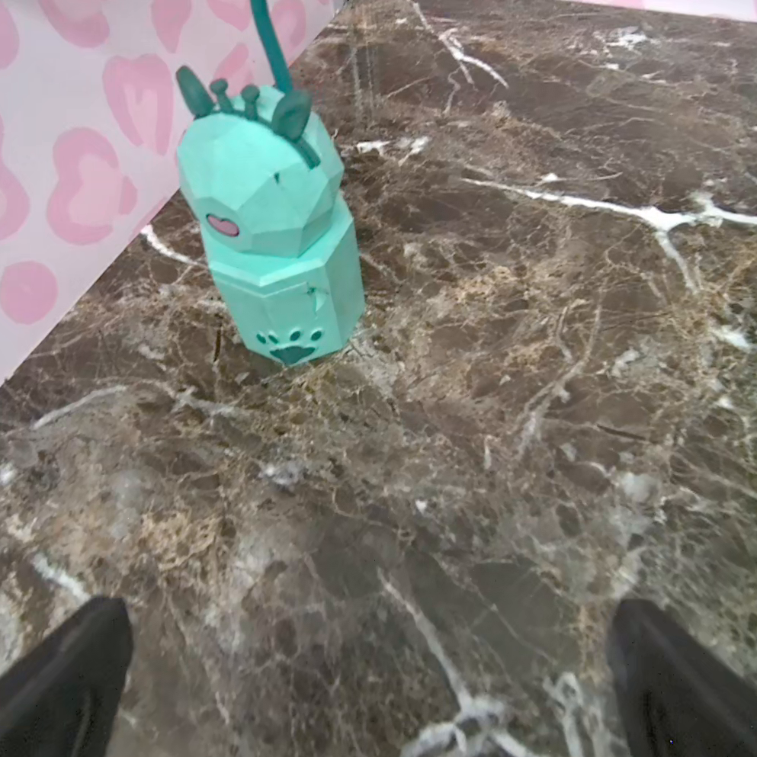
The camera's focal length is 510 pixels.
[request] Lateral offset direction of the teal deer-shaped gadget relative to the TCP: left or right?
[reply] Left.
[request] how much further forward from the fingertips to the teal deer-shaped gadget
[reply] ~10.8 cm.
